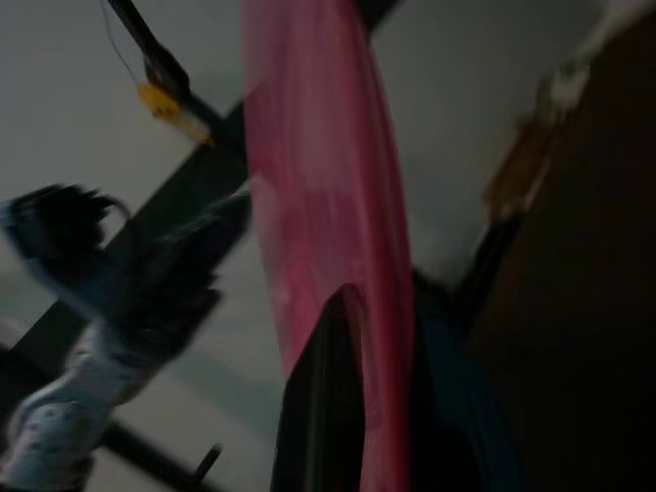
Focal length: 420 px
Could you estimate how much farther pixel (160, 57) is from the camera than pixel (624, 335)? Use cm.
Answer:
82.3 cm
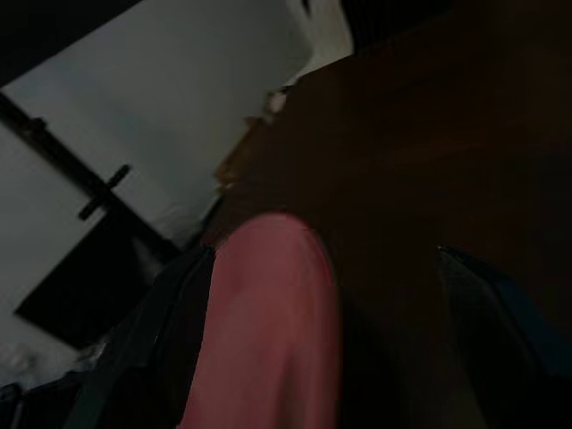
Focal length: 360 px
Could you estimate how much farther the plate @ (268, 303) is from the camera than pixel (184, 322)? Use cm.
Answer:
11.9 cm
